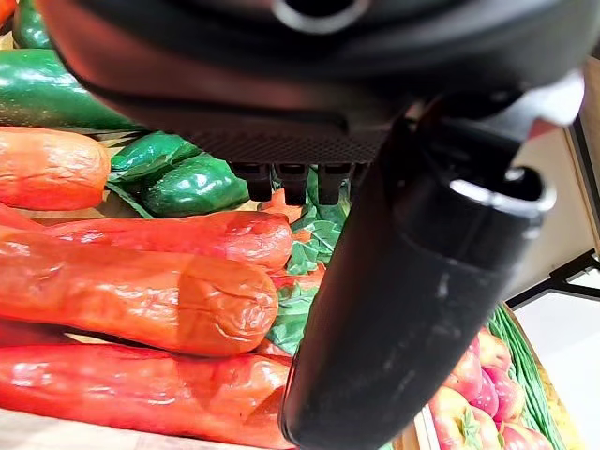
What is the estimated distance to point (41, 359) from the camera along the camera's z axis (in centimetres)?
9.9

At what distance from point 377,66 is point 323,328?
0.058 m

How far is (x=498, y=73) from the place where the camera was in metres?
0.046

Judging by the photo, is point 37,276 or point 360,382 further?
point 37,276

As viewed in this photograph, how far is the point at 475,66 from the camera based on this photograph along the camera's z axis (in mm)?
45

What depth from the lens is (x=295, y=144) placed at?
0.069 meters

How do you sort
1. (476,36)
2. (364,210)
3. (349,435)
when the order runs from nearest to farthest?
(476,36), (364,210), (349,435)

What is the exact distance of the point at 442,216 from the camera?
53 millimetres

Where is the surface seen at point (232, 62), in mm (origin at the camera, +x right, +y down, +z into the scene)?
(-13, -27, 43)

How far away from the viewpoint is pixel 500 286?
0.058 meters

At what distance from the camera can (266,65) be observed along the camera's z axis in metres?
0.044

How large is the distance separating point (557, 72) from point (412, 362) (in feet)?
0.206

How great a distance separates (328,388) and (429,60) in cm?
7.5

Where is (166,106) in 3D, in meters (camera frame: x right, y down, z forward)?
(-0.027, -0.024, 0.052)

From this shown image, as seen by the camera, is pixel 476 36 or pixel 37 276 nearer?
pixel 476 36

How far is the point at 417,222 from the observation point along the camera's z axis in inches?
2.13

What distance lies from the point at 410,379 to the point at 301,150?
0.205 ft
